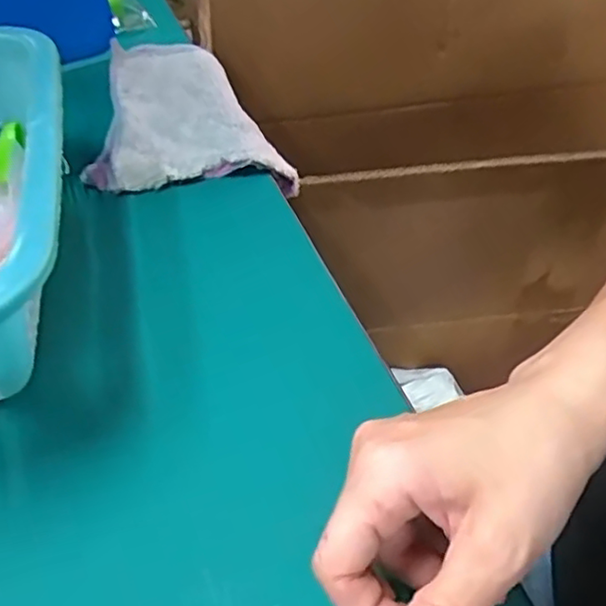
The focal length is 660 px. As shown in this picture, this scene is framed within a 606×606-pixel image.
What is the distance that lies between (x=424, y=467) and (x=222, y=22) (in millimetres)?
616

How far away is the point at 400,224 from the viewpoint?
0.51 m

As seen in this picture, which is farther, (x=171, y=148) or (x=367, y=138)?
(x=367, y=138)

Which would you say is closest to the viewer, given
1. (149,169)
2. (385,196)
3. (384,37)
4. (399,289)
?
(149,169)

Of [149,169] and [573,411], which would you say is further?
[149,169]

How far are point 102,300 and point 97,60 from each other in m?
0.29

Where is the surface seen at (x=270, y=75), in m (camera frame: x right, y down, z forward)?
(-0.038, -0.263, 0.761)

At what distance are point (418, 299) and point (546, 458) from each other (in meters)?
0.37

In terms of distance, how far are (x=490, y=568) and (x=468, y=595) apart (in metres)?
0.01

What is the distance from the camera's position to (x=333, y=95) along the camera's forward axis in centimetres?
82.1

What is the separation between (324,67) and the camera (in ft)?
2.61

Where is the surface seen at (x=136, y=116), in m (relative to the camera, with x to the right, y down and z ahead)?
(-0.121, -0.136, 0.481)

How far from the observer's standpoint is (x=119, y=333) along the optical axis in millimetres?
377

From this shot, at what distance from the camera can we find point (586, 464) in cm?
21.7

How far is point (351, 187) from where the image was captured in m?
0.47

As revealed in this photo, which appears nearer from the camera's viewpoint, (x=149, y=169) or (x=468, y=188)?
(x=149, y=169)

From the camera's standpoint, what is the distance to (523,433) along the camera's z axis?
0.22m

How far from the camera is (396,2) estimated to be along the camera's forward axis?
0.77m

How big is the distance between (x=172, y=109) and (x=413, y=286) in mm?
243

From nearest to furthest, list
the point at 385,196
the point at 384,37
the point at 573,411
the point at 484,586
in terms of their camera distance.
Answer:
the point at 484,586 < the point at 573,411 < the point at 385,196 < the point at 384,37

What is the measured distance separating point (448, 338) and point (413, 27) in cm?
41.4

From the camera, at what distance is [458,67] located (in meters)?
0.84

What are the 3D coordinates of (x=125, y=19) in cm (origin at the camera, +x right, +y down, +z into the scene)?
(-16.5, -26.4, 61.6)
